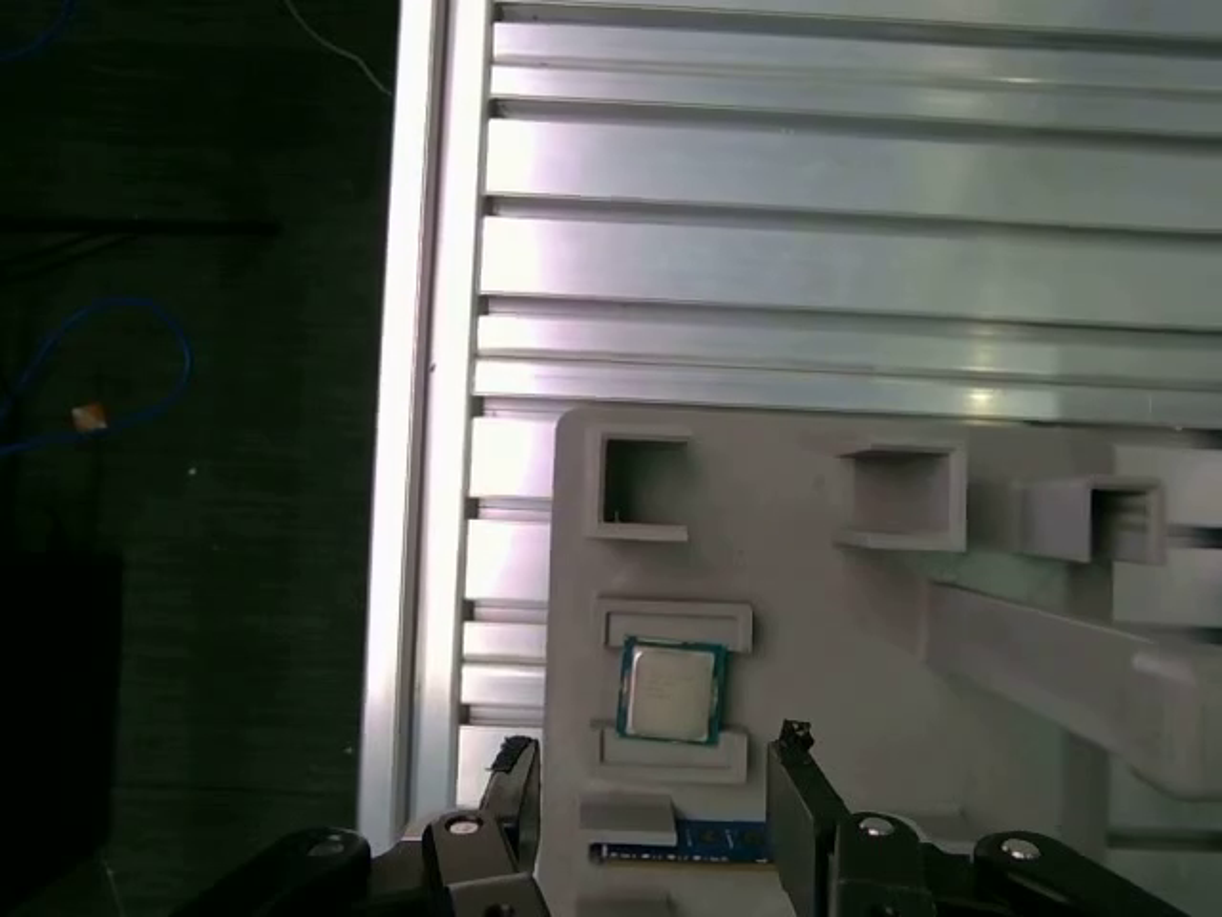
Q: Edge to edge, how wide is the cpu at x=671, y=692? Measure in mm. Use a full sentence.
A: The estimated width of the cpu at x=671, y=692 is 38 mm.
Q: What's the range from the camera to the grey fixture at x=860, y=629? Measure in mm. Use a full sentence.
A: From the lens, the grey fixture at x=860, y=629 is about 289 mm away.
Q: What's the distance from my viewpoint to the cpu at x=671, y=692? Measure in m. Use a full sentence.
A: Looking through the camera, the cpu at x=671, y=692 is about 0.274 m away.
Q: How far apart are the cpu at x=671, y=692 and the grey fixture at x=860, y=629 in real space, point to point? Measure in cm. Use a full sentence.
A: Taking depth into account, the cpu at x=671, y=692 and the grey fixture at x=860, y=629 are 7.8 cm apart.
